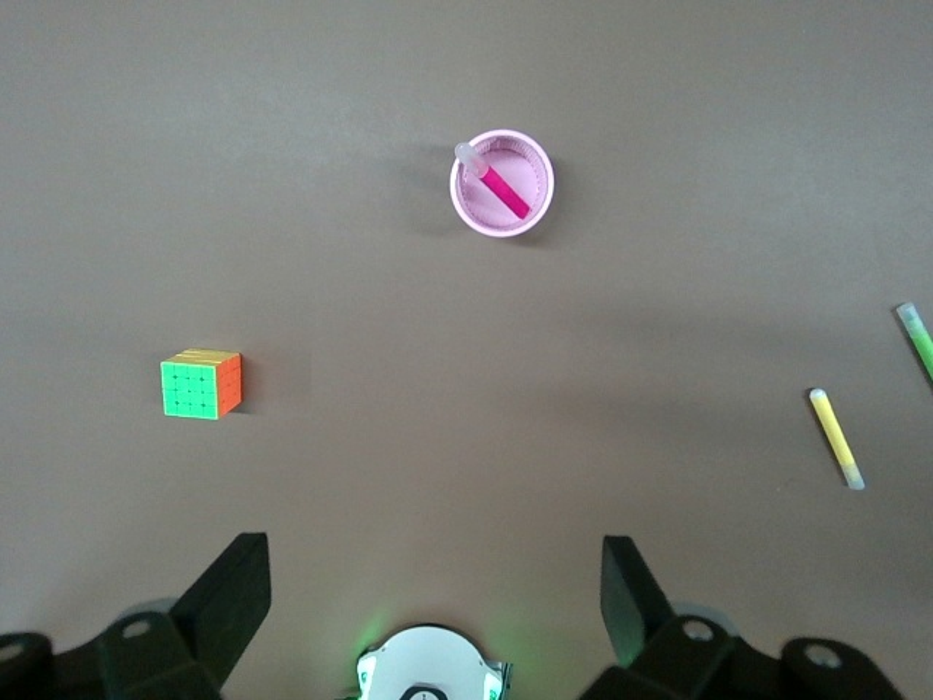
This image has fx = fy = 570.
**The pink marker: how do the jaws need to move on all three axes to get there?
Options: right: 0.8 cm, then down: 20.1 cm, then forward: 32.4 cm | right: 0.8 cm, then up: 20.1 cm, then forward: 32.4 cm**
right: 0.8 cm, then up: 20.1 cm, then forward: 32.4 cm

